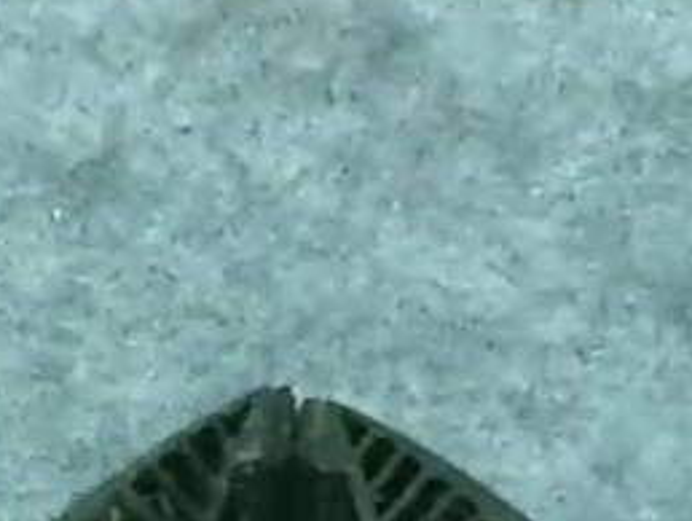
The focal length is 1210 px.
So how far away from us is the spot at pixel (299, 232) in this picture?
[a] 439 mm
[b] 88 mm
[c] 257 mm
[d] 150 mm
[d] 150 mm
What depth does the camera see the spot at pixel (535, 390) at?
[a] 421 mm
[b] 210 mm
[c] 297 mm
[d] 148 mm
[d] 148 mm
In this photo, does the spot at pixel (406, 280) lie less than 300 mm from the point the shot was taken from?
[a] No
[b] Yes
[b] Yes
